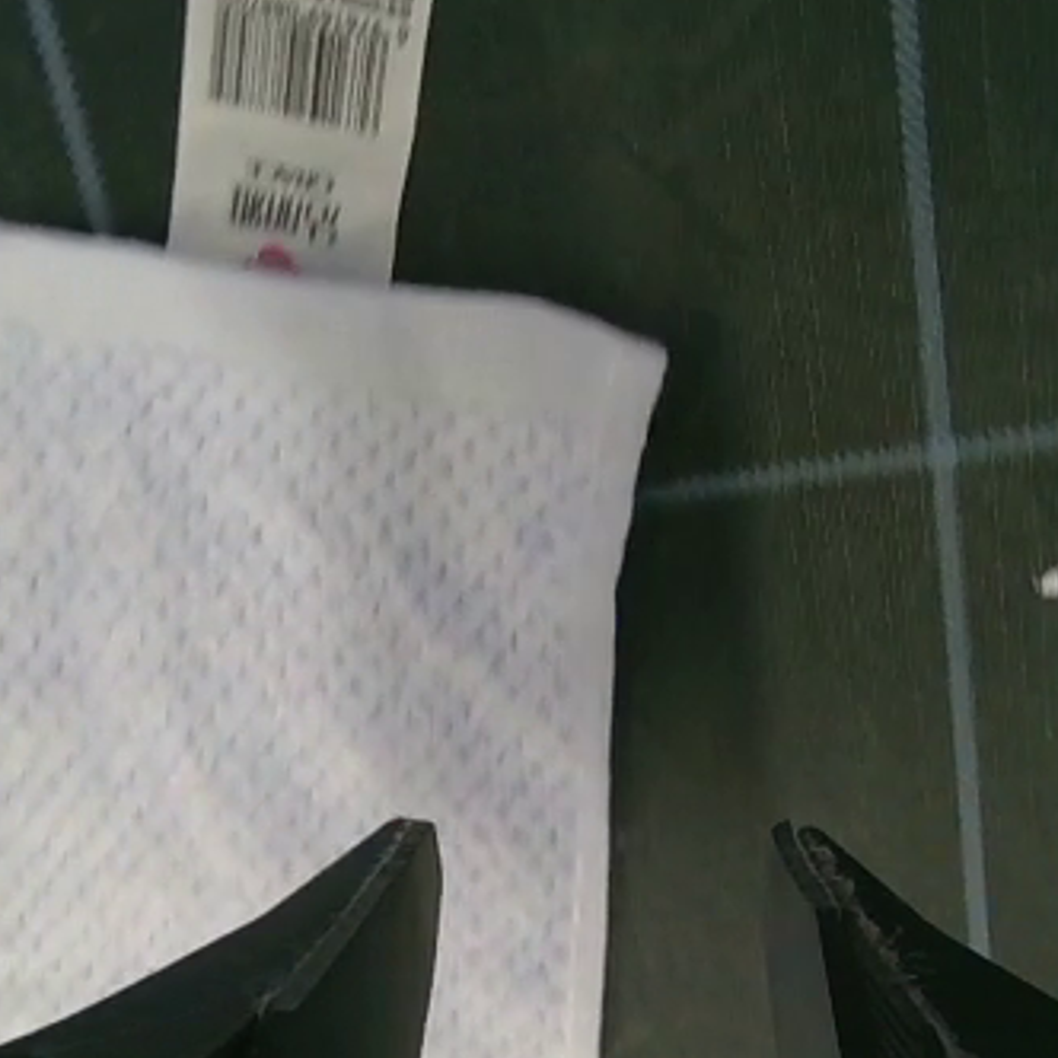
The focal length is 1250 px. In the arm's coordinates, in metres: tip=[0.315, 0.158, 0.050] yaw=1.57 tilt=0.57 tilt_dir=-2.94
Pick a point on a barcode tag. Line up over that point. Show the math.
Barcode tag: pixel (301, 39)
Spot straight below the gripper: (631, 764)
Gap right in the image ≈ -0.041 m
Gap up in the image ≈ 0.095 m
Image right, in the arm's axes = (cos(yaw), sin(yaw)) = (cos(1.57), sin(1.57)) = (0.001, 1.000)
Image up, in the arm's axes = (-sin(yaw), cos(yaw)) = (-1.000, 0.001)
Move = gap right · image right + gap up · image up = -0.041 · (0.001, 1.000) + 0.095 · (-1.000, 0.001) = (-0.095, -0.041) m
Target = tip + move = (0.315, 0.158) + (-0.095, -0.041) = (0.220, 0.117) m
Distance to move = √((-0.095)² + (-0.041)²) = 0.103 m
Lined up already (within 0.02 m)? 0.103 ≥ 0.02, so no
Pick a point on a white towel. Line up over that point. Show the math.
White towel: pixel (58, 581)
Spot straight below the gripper: (631, 764)
Gap right in the image ≈ -0.084 m
Gap up in the image ≈ 0.025 m
Image right, in the arm's axes = (cos(yaw), sin(yaw)) = (cos(1.57), sin(1.57)) = (0.001, 1.000)
Image up, in the arm's axes = (-sin(yaw), cos(yaw)) = (-1.000, 0.001)
Move = gap right · image right + gap up · image up = -0.084 · (0.001, 1.000) + 0.025 · (-1.000, 0.001) = (-0.025, -0.084) m
Target = tip + move = (0.315, 0.158) + (-0.025, -0.084) = (0.290, 0.074) m
Distance to move = √((-0.025)² + (-0.084)²) = 0.088 m
Lined up already (within 0.02 m)? 0.088 ≥ 0.02, so no
